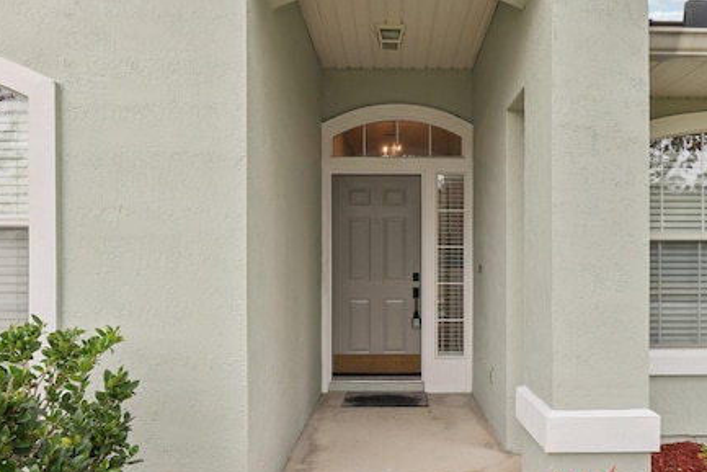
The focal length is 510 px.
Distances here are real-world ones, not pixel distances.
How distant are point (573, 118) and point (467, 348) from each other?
311 centimetres

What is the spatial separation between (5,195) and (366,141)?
3.41 meters

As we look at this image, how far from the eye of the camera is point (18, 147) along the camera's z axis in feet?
9.77

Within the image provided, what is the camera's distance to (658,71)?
351cm

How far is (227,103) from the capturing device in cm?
283

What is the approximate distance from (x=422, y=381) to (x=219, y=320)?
3.04 meters

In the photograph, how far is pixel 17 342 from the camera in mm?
2206

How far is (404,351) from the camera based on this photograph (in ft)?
17.9

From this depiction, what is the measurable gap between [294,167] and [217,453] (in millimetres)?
2160

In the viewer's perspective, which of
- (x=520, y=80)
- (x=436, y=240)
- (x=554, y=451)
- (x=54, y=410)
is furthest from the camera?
(x=436, y=240)

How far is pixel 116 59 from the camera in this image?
9.53 feet

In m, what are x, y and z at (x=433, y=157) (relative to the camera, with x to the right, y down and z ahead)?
(0.86, -0.82, 5.43)

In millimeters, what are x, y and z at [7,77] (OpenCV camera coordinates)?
(-1852, -841, 2918)

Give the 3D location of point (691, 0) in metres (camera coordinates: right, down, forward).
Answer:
(2.34, -1.62, 3.51)

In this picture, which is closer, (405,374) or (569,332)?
(569,332)

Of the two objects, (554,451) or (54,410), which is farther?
(554,451)

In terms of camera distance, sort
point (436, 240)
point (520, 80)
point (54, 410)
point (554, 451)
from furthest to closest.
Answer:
1. point (436, 240)
2. point (520, 80)
3. point (554, 451)
4. point (54, 410)

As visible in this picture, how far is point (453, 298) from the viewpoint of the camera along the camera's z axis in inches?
209

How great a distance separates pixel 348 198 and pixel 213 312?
9.96 feet

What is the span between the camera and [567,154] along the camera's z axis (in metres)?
2.67

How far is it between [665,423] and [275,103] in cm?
374

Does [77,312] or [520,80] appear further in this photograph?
[520,80]

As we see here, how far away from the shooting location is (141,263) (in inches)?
110
